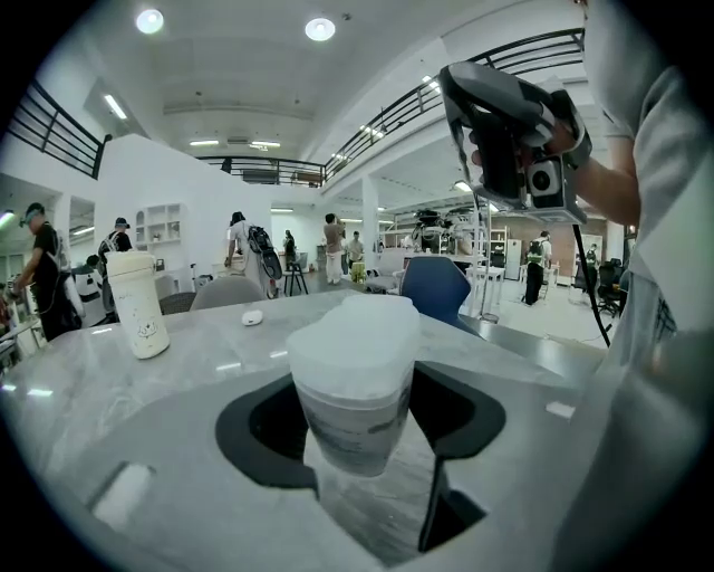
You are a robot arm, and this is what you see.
<question>Work out how far the point at 438,334 is from the camera's viewpoint. Reply in plain English.</question>
<answer>0.29 metres from the camera.</answer>
<question>How long would a straight line from the point at 261,178 to the spot at 354,404 be? Reply in plain English.</question>
<answer>Best guess: 5.82 metres.</answer>
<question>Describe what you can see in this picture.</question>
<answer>A cup with a pale top sits between dark gripper jaws at a shiny grey table, with a pale bottle nearby, a person holding a dark device on the right, and several people in a large white room behind.</answer>
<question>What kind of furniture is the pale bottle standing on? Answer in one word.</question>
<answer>Table</answer>
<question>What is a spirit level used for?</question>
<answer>Checking that a surface is level</answer>
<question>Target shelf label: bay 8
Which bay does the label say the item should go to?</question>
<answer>The label says it should go to bay 8.</answer>
<question>Give me the depth of the spot at 354,404. Reply in plain English.</question>
<answer>0.13 metres, roughly.</answer>
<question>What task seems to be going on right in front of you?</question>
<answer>Gripping a cup</answer>
